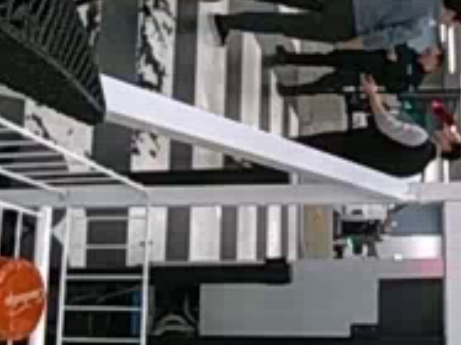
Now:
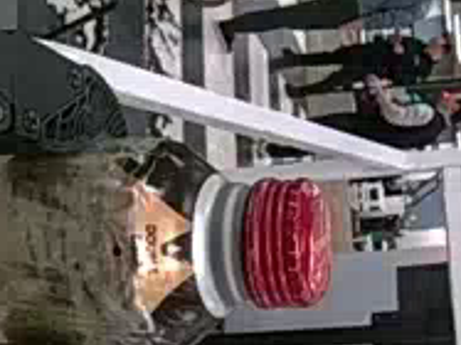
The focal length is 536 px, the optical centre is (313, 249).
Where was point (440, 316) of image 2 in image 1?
[419, 332]
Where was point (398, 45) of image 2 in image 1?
[391, 52]
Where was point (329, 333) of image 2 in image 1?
[305, 342]
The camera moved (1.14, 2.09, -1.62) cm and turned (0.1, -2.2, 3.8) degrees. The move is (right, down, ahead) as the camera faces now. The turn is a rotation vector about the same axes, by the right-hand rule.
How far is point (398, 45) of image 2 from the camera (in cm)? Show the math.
Same point in image 1: (391, 52)
Lens distortion: small
Without the rotation = (391, 52) rotated by (-0.1, 2.2, -3.8) degrees = (399, 46)
Disparity in x = 399 - 398 = 1 px, too small to triangulate
Depth ≈ 520.0 cm
